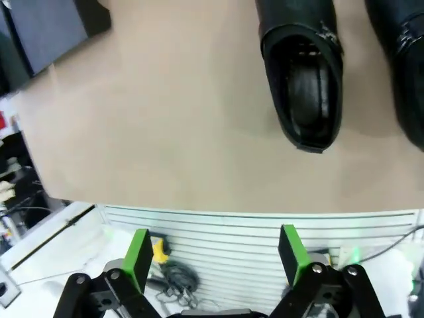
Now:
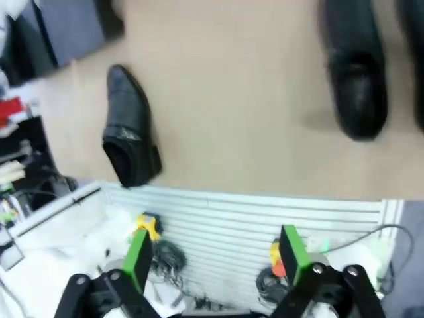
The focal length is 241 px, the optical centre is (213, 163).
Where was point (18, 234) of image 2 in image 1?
[12, 264]
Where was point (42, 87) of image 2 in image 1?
[19, 100]
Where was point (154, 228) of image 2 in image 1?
[161, 249]
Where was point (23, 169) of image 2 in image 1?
[12, 187]
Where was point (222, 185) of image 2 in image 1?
[249, 207]
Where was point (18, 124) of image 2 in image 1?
[2, 140]
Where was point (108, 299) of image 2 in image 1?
on the gripper
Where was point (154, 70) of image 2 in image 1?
[152, 69]
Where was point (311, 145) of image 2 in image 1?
[360, 154]
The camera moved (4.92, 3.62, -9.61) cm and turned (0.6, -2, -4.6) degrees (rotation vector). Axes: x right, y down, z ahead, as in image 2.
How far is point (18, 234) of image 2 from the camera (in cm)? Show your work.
In image 1: (12, 264)
Lens distortion: too large to triangulate
Depth ≈ 81.4 cm
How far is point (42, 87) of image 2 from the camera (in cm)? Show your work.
In image 1: (19, 100)
Lens distortion: too large to triangulate
Depth ≈ 68.8 cm
